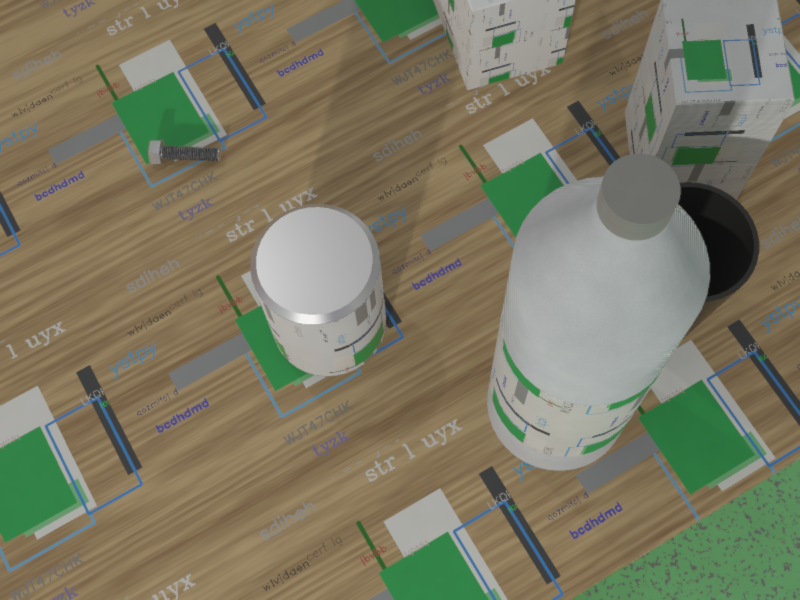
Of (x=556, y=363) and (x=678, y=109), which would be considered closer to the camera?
(x=556, y=363)

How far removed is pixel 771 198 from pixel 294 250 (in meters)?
0.338

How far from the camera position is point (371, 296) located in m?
0.656

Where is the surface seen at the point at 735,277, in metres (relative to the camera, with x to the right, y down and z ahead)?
(0.193, -0.013, 0.666)

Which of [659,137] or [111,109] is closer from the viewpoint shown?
[659,137]

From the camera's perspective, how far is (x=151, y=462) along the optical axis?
727mm

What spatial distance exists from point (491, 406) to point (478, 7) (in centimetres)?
24.9

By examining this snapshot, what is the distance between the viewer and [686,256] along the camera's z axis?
19.10 inches

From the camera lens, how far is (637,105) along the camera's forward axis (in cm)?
76.0

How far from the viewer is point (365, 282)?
2.126ft

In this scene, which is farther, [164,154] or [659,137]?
[164,154]

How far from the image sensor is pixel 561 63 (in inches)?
32.26

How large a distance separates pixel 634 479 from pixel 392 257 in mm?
213

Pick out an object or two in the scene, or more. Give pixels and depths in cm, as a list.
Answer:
- box (711,89): 65.4 cm
- bottle (593,311): 48.6 cm

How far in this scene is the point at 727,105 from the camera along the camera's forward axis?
2.149 ft

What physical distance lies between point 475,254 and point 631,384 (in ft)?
0.794

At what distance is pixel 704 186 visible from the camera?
65.8 centimetres

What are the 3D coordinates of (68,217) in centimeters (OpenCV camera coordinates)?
(-22.6, -5.6, 78.7)
